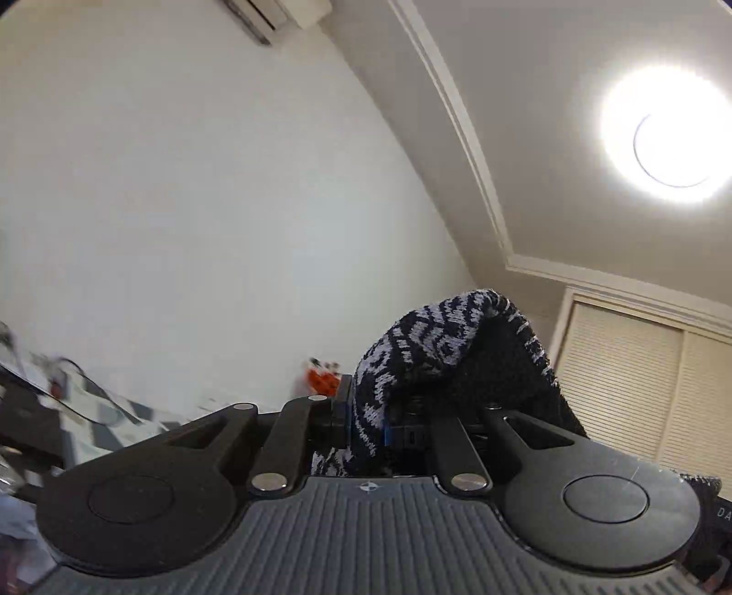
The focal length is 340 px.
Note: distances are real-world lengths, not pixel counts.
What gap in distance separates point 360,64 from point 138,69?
102.9 cm

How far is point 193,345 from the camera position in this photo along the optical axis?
1066 mm

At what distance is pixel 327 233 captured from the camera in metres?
1.49

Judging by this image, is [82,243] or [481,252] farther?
[481,252]

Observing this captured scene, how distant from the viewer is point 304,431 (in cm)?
8.0

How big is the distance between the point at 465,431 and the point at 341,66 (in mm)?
1706

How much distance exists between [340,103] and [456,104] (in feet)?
1.87

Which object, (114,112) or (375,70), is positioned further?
(375,70)

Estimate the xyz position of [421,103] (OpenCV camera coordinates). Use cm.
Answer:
(26.1, -96.5, 145.0)

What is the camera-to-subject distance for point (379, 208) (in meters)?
1.74

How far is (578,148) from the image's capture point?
133.3 centimetres

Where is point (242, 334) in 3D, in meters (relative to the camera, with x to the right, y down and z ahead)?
(-0.471, 0.122, 1.224)

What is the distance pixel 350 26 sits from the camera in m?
1.15

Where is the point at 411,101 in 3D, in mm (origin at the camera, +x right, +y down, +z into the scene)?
(216, -981, 1458)

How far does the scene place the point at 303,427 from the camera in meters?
0.08

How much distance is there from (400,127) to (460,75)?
0.45 metres

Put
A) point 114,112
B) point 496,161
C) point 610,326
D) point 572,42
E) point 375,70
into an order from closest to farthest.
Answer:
point 114,112 → point 572,42 → point 375,70 → point 496,161 → point 610,326

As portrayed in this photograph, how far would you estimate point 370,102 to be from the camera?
5.046ft

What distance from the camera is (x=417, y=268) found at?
83.98 inches

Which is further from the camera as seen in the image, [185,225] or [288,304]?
[288,304]

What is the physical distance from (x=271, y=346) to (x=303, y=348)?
0.583 ft

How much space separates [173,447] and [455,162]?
6.353 ft

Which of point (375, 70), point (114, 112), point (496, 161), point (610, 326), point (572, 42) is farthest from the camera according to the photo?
point (610, 326)
